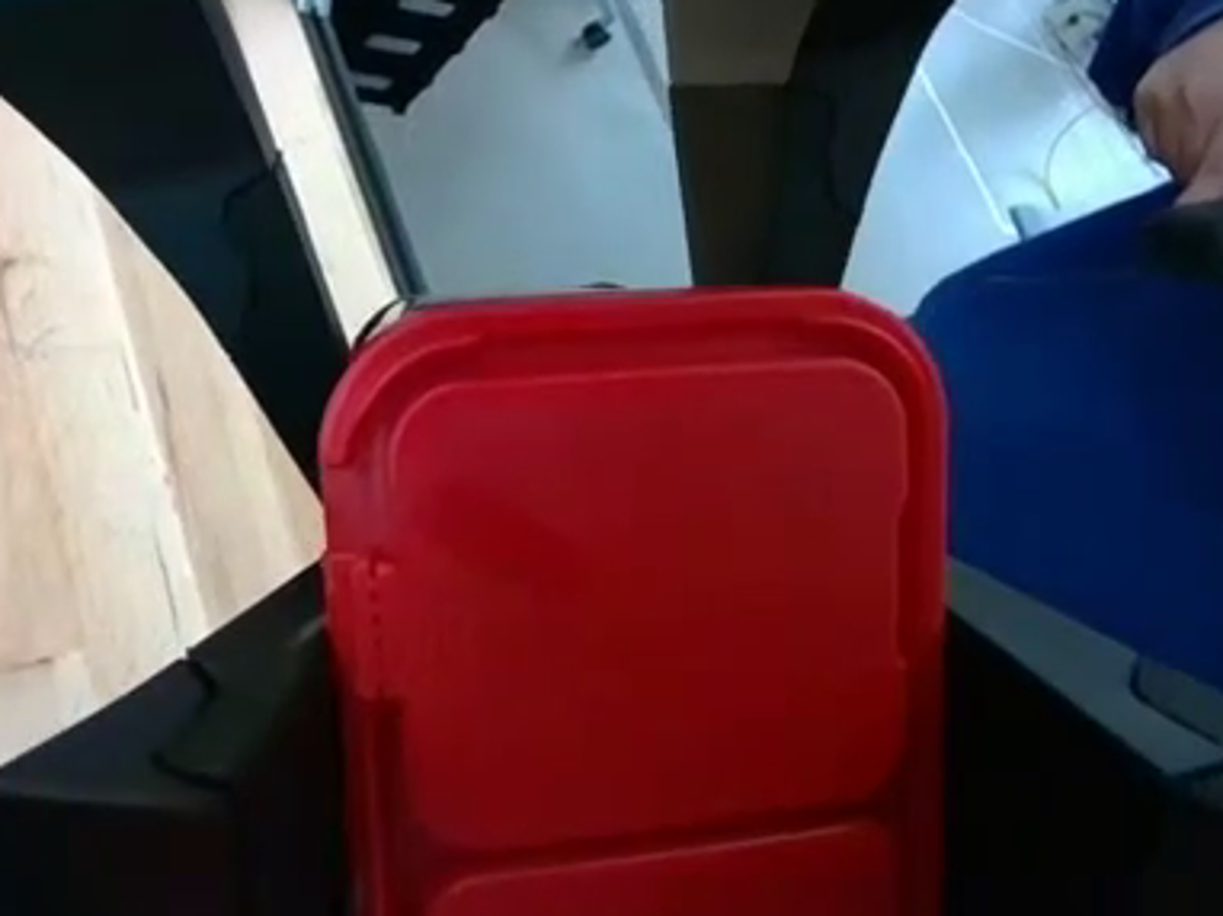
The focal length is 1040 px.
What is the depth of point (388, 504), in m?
0.071
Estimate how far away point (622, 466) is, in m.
0.072
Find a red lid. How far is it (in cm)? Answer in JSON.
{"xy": [625, 568], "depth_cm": 7.3}
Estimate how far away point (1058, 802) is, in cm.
6.7
